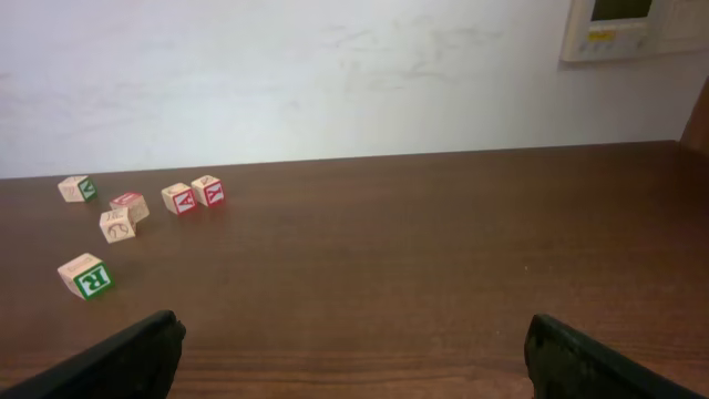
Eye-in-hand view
To get my fingers lined up with the block @ (84, 275), which way and how far do I move sideways?
A. left 0.262 m
B. right 0.262 m
Answer:
A. left 0.262 m
please estimate depth for the block @ (84, 275)
A. 0.489 m
B. 0.348 m
Answer:
B. 0.348 m
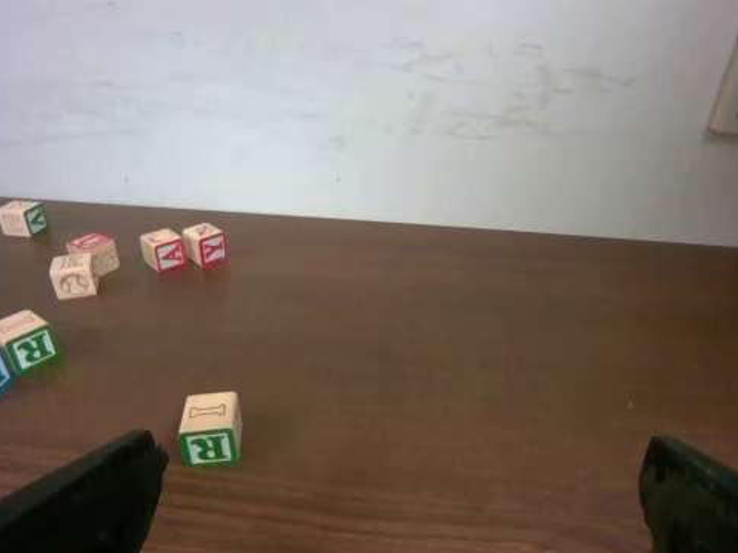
To get my fingers lined up with the green-faced cube @ (22, 332), which way and how far do I move sideways?
A. left 0.265 m
B. right 0.265 m
Answer:
A. left 0.265 m
please estimate depth for the pale-wood lettered cube @ (209, 432)
A. 0.154 m
B. 0.280 m
C. 0.085 m
D. 0.508 m
Answer:
B. 0.280 m
